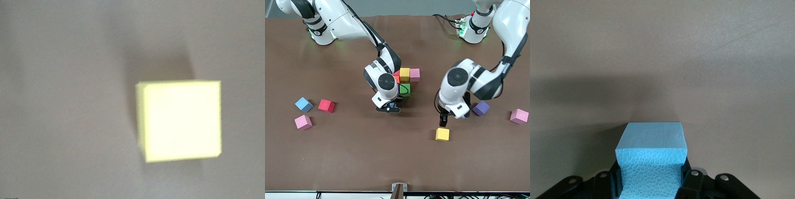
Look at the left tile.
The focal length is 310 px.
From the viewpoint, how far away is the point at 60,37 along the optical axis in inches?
11.65

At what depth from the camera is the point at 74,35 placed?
297 mm

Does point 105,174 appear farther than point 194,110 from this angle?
Yes

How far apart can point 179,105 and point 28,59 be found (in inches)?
5.88

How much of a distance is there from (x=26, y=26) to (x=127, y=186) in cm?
18.4

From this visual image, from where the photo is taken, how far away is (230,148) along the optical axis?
12.62 inches

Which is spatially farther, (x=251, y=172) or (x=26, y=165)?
(x=251, y=172)

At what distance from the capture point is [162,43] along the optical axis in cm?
30.5

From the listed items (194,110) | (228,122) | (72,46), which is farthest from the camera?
(228,122)

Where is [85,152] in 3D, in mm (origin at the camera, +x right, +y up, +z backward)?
(-46, -52, -307)

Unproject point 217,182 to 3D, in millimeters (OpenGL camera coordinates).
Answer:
(88, -86, -322)

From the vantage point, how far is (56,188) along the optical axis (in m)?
0.307

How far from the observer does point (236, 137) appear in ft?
1.051

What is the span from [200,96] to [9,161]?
0.627ft

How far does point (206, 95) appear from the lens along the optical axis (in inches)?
9.80

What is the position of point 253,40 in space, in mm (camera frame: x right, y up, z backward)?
(122, 59, -314)

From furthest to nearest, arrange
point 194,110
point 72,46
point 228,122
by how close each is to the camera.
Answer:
point 228,122 → point 72,46 → point 194,110

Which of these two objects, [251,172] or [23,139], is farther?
[251,172]

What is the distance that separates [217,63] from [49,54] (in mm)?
165

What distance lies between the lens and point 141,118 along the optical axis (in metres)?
0.282

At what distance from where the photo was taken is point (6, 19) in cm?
29.0

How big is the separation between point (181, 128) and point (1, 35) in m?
0.187

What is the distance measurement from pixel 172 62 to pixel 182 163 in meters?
0.102
